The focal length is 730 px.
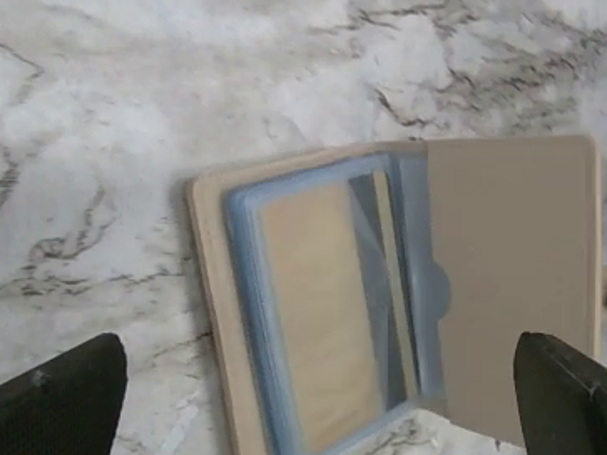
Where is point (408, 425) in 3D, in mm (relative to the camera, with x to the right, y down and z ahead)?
(42, 79, 284)

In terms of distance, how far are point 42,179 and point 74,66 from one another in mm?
32

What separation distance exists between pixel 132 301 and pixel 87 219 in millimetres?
27

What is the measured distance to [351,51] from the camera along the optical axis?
257 mm

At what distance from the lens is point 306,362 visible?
246 mm

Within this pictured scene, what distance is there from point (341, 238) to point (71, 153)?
0.312 feet

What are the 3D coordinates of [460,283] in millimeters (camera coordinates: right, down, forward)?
(56, 20, 253)

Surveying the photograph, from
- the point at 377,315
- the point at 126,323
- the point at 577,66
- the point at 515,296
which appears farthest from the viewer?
the point at 577,66

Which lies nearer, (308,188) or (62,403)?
(62,403)

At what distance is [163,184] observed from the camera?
0.720 ft

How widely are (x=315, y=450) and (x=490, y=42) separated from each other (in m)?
0.18

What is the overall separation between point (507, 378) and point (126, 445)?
12.7 cm

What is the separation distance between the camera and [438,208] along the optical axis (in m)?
0.25

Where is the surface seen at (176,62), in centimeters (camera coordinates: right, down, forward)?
(-3.7, -4.9, 22.0)

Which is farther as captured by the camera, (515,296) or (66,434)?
(515,296)

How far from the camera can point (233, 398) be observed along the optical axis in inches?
9.30

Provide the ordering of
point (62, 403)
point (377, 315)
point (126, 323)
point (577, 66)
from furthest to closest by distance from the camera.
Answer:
point (577, 66) > point (377, 315) > point (126, 323) > point (62, 403)

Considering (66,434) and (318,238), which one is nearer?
(66,434)

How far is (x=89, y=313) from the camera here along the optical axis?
20.9 centimetres

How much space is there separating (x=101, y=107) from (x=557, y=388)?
147 millimetres

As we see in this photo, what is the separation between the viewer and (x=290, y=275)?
0.24 metres

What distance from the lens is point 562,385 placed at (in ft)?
0.37

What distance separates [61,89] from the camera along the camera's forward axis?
201 mm
